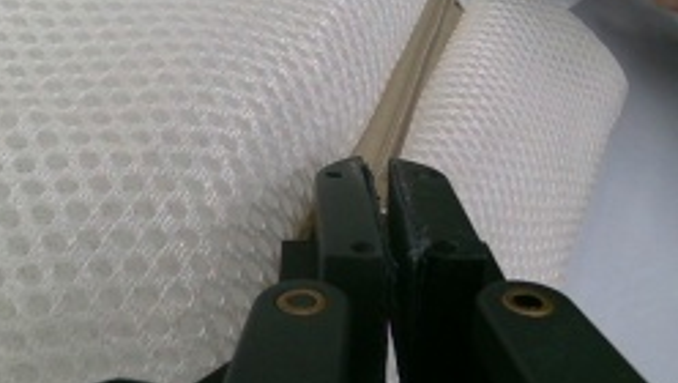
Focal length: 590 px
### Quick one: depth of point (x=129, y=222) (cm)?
12 cm

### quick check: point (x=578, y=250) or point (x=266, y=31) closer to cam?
point (x=266, y=31)

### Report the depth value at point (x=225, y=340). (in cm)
11 cm

